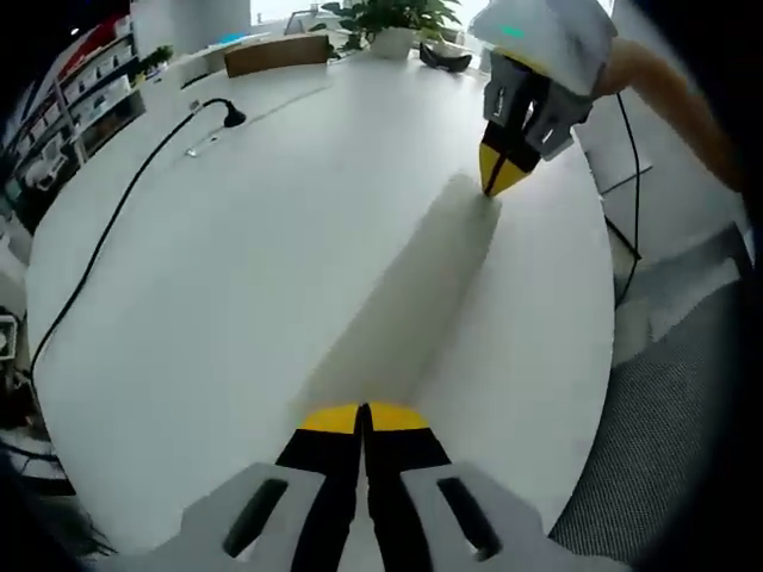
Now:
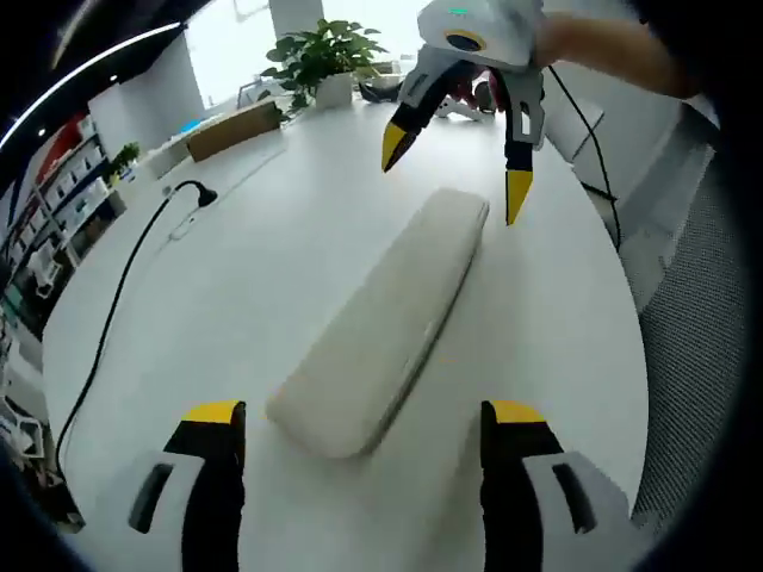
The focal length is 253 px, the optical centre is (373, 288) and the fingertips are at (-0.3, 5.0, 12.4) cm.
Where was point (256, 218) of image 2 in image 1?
[283, 155]
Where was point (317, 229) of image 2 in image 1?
[346, 185]
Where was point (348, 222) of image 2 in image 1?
[378, 186]
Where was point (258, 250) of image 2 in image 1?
[278, 192]
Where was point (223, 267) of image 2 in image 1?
[238, 202]
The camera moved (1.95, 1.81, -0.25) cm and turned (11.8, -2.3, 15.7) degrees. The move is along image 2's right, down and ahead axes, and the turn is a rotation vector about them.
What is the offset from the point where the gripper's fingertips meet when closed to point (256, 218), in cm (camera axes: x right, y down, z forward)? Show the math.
Same point in image 1: (283, 155)
Lens distortion: too large to triangulate
Depth by eye ≈ 28.1 cm
Right of the camera ≈ -14.4 cm
Down from the camera ≈ -8.7 cm
From the fingertips = (right, down, depth) - fingertips = (-14.4, -8.7, 28.1) - (-0.3, 5.0, 12.4) = (-14.1, -13.7, 15.7) cm
Would the fingertips close on that exact spot? no
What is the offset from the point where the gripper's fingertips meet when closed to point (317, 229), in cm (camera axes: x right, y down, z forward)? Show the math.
Same point in image 1: (346, 185)
Lens distortion: too large to triangulate
Depth by eye ≈ 25.0 cm
Right of the camera ≈ -5.7 cm
Down from the camera ≈ -6.1 cm
From the fingertips = (right, down, depth) - fingertips = (-5.7, -6.1, 25.0) - (-0.3, 5.0, 12.4) = (-5.4, -11.1, 12.6) cm
Would the fingertips close on that exact spot? no
